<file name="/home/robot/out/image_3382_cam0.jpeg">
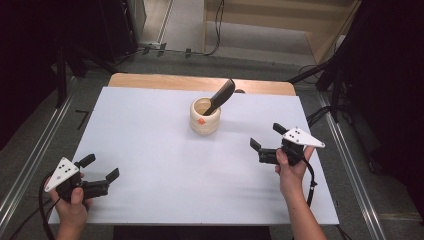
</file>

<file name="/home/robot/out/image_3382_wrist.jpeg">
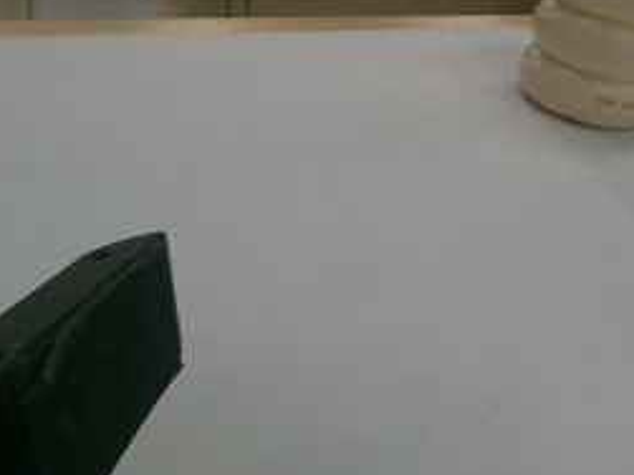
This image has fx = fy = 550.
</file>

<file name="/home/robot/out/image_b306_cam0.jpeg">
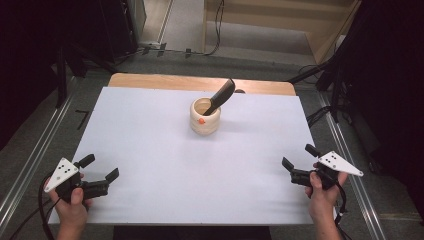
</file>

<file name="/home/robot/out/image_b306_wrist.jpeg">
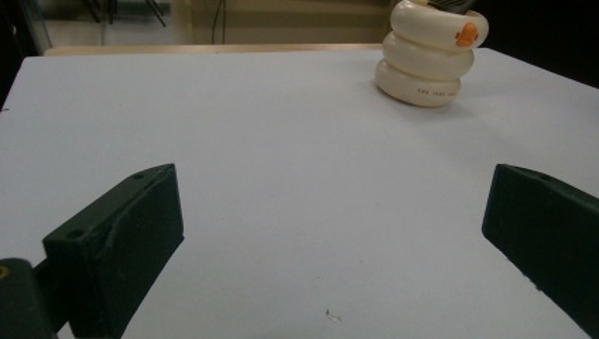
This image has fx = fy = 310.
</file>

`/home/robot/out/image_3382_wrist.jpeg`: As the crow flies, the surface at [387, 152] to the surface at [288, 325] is 13.3 centimeters.
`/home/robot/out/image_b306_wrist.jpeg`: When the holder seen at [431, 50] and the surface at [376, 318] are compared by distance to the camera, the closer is the surface at [376, 318].
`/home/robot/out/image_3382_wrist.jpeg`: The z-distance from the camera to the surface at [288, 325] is 19.1 centimeters.
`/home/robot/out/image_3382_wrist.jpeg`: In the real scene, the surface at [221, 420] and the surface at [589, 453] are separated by 11.0 centimeters, point to point.
